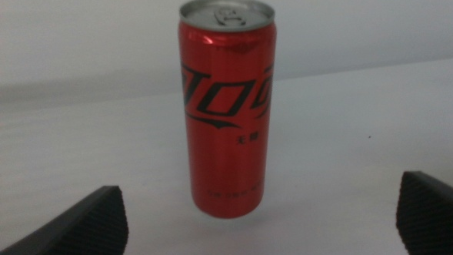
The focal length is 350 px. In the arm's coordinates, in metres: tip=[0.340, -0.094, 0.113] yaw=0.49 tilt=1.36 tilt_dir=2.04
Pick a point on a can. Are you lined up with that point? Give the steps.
Can: at (227, 107)
Spot straight below the gripper: below the picture
Gap right in the picture ≈ -0.014 m
Gap up in the picture ≈ 0.088 m
Picture right, in the arm's axes = (cos(yaw), sin(yaw)) = (cos(0.49), sin(0.49)) = (0.882, 0.471)
Picture up, in the arm's axes = (-sin(yaw), cos(yaw)) = (-0.471, 0.882)
Move = gap right × picture right + gap up × picture up = -0.014 × (0.882, 0.471) + 0.088 × (-0.471, 0.882) = (-0.054, 0.071) m
Goal = tip + move = (0.340, -0.094) + (-0.054, 0.071) = (0.286, -0.023) m
Distance to move = √((-0.054)² + 0.071²) = 0.089 m
Lined up (within 0.02 m)? 0.089 ≥ 0.02, so no
